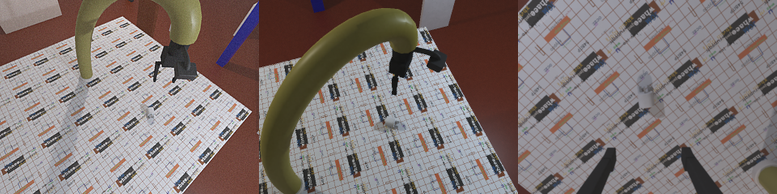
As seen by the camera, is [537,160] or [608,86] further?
[537,160]

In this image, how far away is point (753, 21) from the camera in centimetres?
42.8

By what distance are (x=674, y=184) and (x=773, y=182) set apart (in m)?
0.270

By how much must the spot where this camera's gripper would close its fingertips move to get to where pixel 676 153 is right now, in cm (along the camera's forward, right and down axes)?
(34.3, 8.5, 11.2)

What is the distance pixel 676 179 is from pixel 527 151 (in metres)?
0.447

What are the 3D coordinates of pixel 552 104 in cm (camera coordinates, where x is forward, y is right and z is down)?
(46.6, -25.6, 2.0)

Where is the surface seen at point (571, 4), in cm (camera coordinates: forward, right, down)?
(40.8, -17.8, -21.9)

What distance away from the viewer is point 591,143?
1.633 feet

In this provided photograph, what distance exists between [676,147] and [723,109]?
172 mm

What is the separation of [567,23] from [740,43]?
433mm

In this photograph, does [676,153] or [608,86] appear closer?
[608,86]

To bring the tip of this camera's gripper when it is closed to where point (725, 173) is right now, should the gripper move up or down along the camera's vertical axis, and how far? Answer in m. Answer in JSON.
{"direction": "down", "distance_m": 0.183}

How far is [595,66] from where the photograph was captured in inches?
17.49

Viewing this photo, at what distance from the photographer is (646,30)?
42.7 centimetres

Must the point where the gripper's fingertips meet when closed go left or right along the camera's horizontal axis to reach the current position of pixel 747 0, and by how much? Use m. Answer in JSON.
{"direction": "right", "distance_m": 0.239}

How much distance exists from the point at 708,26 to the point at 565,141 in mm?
494

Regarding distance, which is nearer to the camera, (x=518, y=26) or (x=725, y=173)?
(x=518, y=26)

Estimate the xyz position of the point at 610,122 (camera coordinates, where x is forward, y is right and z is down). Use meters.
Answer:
(0.484, -0.105, 0.073)

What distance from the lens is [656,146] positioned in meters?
0.506

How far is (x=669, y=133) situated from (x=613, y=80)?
0.712 ft

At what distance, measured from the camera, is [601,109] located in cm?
47.3

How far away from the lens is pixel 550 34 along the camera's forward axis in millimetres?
423

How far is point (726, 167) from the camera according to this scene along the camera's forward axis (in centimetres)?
53.0

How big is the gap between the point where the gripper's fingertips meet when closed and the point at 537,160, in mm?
484

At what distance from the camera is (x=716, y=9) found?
41.9 cm
